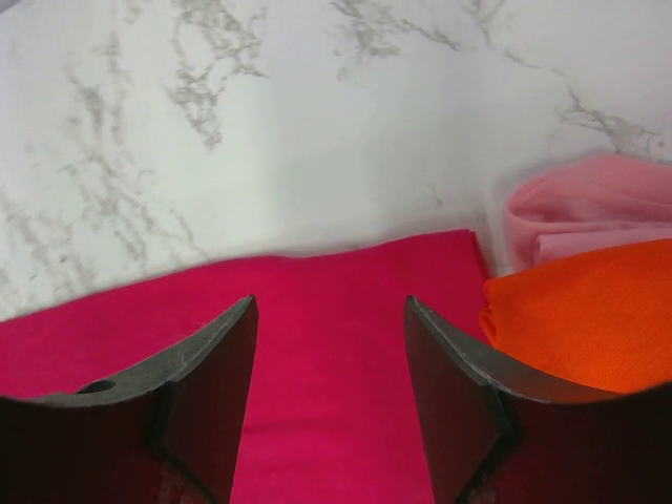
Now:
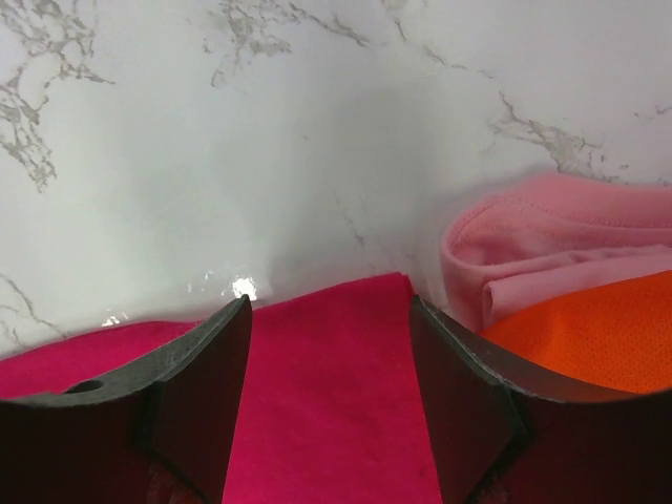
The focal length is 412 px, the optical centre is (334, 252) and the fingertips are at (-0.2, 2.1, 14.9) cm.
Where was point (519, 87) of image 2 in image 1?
[585, 82]
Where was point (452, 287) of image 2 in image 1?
[510, 238]
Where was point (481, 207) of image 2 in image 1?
[541, 179]
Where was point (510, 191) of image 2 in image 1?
[570, 168]
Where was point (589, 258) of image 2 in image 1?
[637, 228]
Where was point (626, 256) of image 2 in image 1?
[671, 227]
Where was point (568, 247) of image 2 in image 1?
[619, 217]
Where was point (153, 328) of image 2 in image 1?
[273, 260]
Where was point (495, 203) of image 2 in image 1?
[553, 176]
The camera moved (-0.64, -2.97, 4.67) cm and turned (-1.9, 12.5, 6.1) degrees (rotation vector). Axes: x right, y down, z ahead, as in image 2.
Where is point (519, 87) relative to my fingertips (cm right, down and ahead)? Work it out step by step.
In image 1: (585, 82)
Lens distortion: small
Without the rotation = (585, 82) rotated by (1.9, -12.5, -6.1) degrees = (460, 64)
Disparity in x = 460 - 519 = -59 px
Pixels from centre = 460 - 334 = 126 px
Depth = (focal length * move right - pixels from centre * move ahead) / disparity = (412 * (-0.64) - 126 * 4.67) / (-59) = (-263.68 - 588.42) / (-59) = -852.1 / (-59) = 14.4 cm
Right of the camera = (x - centre x) * depth / focal length = (519 - 334) * 14.4 / 412 = 6.5 cm
Down from the camera = (y - centre y) * depth / focal length = (87 - 252) * 14.4 / 412 = -5.8 cm
From the fingertips = (right, down, depth) - fingertips = (6.5, -5.8, 14.4) - (-0.2, 2.1, 14.9) = (6.7, -7.9, -0.5) cm
Between the fingers? no
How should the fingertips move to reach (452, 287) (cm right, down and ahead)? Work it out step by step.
In image 1: (510, 238)
Lens distortion: small
Without the rotation = (510, 238) rotated by (1.9, -12.5, -6.1) degrees = (409, 213)
Disparity in y = 213 - 287 = -74 px
Pixels from centre = 213 - 252 = -39 px
Depth = (focal length * move down - pixels from centre * move ahead) / disparity = (412 * (-2.97) - (-39) * 4.67) / (-74) = (-1223.64 - (-182.13)) / (-74) = -1041.51 / (-74) = 14.1 cm
Right of the camera = (x - centre x) * depth / focal length = (452 - 334) * 14.1 / 412 = 4.0 cm
Down from the camera = (y - centre y) * depth / focal length = (287 - 252) * 14.1 / 412 = 1.2 cm
From the fingertips = (right, down, depth) - fingertips = (4.0, 1.2, 14.1) - (-0.2, 2.1, 14.9) = (4.2, -0.9, -0.8) cm
Between the fingers? maybe
